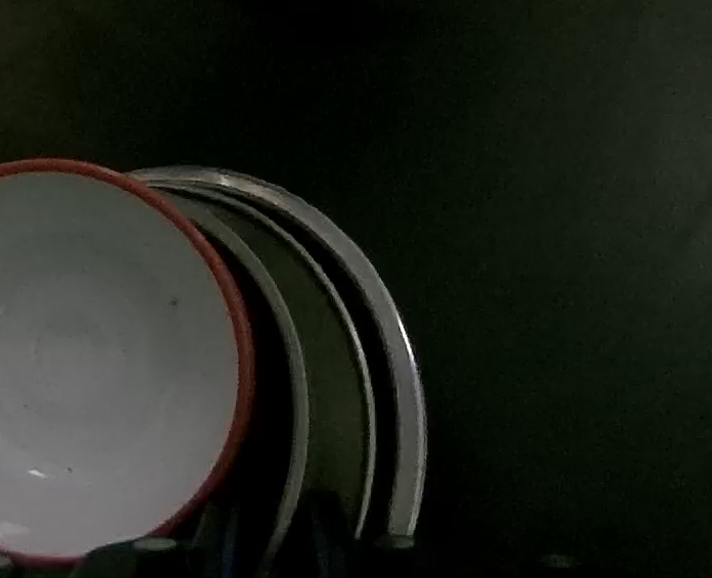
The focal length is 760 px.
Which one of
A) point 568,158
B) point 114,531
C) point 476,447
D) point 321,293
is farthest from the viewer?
point 568,158

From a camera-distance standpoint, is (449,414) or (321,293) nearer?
(321,293)

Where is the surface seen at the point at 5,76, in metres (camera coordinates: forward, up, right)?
(0.320, 0.103, -0.161)

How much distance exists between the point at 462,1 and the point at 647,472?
17.7cm

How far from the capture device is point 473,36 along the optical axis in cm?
26.1

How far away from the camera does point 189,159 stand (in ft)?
0.887

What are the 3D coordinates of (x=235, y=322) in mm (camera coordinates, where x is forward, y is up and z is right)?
(149, -7, -24)

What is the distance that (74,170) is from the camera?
0.148m

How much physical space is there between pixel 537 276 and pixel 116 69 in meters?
0.193

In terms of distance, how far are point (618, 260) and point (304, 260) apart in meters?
0.099

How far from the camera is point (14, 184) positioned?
0.151 metres

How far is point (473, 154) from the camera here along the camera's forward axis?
0.242 m

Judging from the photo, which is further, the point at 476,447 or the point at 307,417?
the point at 476,447

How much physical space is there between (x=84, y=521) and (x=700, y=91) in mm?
224

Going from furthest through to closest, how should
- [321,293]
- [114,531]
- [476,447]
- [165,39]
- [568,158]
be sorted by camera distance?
[165,39] → [568,158] → [476,447] → [321,293] → [114,531]

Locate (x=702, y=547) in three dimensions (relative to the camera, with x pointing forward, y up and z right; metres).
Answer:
(0.180, -0.067, 0.094)

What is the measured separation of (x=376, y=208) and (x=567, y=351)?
7.6cm

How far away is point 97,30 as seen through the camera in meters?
0.314

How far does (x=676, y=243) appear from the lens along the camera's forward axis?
0.703 feet

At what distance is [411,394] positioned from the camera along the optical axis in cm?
16.6

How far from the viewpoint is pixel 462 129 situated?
0.248 m

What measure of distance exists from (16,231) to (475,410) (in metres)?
0.130

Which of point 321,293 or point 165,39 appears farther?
point 165,39
